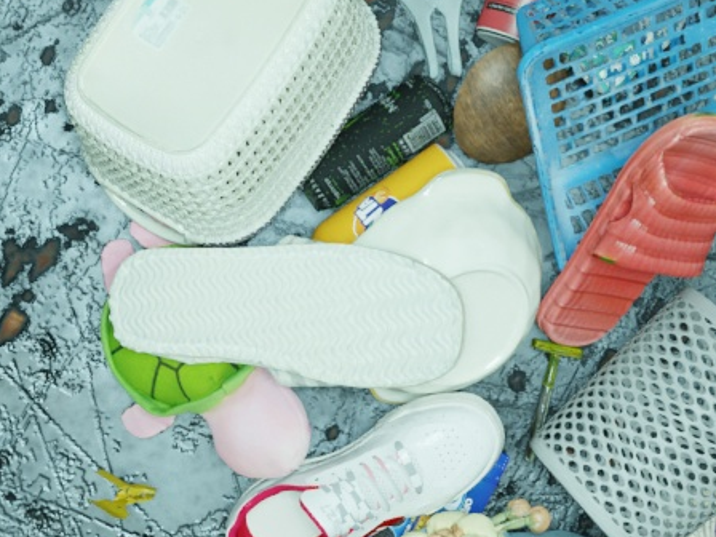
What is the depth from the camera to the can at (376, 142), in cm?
118.5
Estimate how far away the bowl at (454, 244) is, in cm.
115.5
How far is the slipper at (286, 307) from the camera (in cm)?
109.3
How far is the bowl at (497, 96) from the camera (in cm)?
118.0
